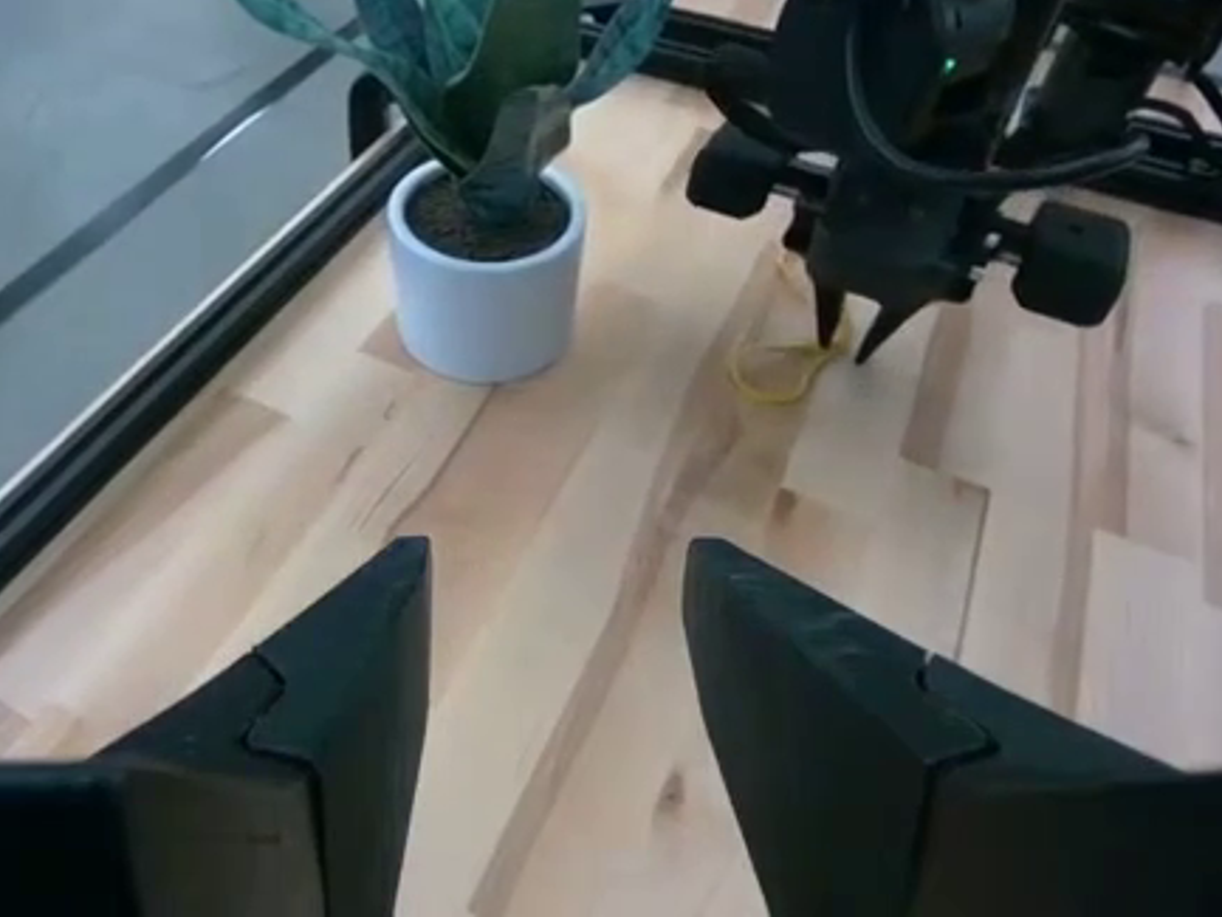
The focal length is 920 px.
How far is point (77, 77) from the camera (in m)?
2.445
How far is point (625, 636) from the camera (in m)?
0.368
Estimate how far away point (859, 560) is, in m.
0.392
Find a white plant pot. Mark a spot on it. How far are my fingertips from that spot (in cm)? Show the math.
Where the fingertips would meet: pixel (563, 577), depth ≈ 11.0 cm
White plant pot: pixel (486, 311), depth ≈ 42.5 cm
Ahead = object depth − fingertip depth = 42.5 − 11.0 = 31.5 cm
Right of the fingertips ≈ -0.7 cm
Down from the fingertips ≈ -6.8 cm
Straight-line distance = √(ahead² + right² + down²) = √(31.5² + (-0.7)² + (-6.8)²) = 32.2 cm
